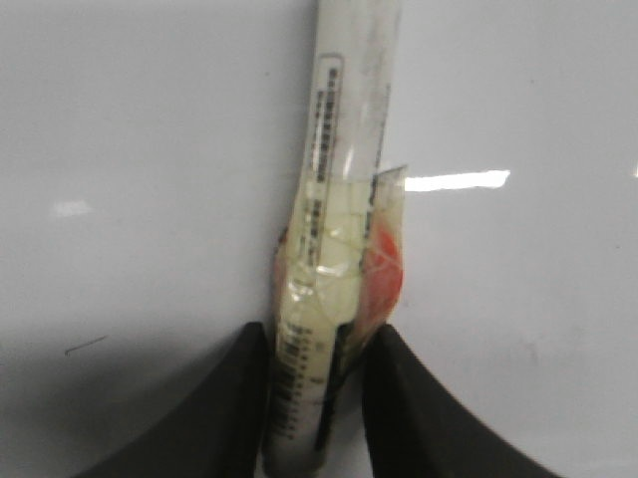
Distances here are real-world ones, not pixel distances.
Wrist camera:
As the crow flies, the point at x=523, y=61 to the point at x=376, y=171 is four centimetres.
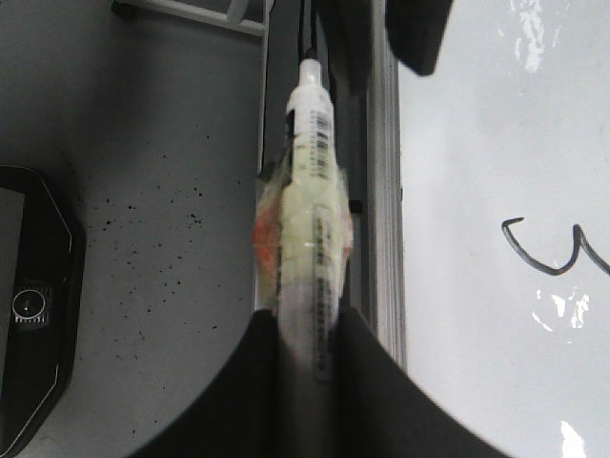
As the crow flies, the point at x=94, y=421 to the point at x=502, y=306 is ninety-one centimetres.
